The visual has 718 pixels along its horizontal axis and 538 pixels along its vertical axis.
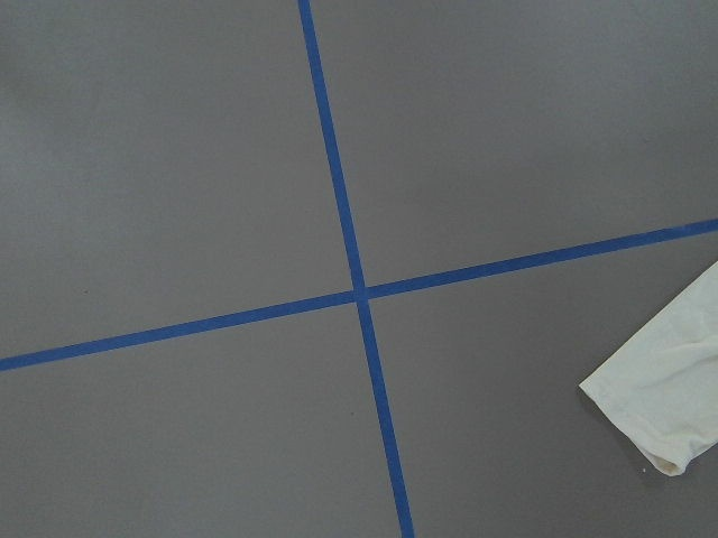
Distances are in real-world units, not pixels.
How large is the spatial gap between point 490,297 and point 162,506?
309 mm

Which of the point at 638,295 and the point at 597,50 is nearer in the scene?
the point at 638,295

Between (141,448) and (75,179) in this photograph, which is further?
(75,179)

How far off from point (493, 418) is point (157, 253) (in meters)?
0.304

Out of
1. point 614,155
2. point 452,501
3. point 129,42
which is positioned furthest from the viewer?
point 129,42

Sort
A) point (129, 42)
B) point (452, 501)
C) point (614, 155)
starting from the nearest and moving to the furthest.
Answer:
point (452, 501) < point (614, 155) < point (129, 42)

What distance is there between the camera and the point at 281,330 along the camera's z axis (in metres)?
0.424

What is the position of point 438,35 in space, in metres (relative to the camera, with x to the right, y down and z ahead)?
(0.068, -0.205, 0.451)

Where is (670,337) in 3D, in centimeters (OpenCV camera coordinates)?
(24.2, 5.1, 40.5)

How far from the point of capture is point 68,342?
43.0cm

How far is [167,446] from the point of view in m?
0.416

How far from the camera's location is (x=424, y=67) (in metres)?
0.448

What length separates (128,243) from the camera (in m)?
0.439

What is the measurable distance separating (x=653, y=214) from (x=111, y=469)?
0.482 m

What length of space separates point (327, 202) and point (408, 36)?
163 millimetres

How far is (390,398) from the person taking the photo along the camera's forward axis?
0.414m

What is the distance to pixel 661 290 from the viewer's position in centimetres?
41.6

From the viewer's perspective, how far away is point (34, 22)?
46.9cm

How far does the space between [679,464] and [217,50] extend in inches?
19.67

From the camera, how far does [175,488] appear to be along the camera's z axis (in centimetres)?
41.2

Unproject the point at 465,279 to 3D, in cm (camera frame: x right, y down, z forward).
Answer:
(8.6, 0.6, 42.4)

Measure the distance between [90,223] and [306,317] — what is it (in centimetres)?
20.2

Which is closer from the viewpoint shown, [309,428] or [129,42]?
[309,428]
